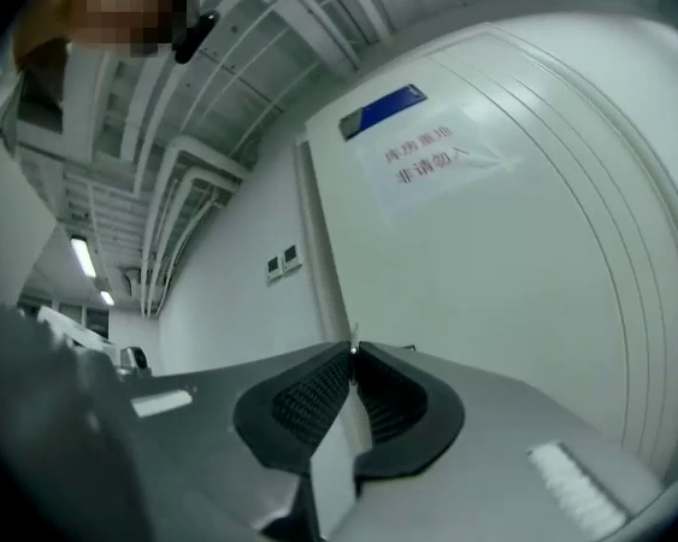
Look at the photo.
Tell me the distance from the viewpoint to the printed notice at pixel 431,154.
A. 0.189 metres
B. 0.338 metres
B

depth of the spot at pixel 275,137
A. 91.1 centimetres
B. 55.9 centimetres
A

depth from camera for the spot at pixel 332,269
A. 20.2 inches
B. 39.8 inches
A

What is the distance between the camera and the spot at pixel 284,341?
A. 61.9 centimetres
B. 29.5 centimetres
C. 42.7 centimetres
A

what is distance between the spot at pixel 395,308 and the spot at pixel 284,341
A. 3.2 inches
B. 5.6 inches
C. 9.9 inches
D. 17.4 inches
D

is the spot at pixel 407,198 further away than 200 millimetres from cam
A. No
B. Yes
B

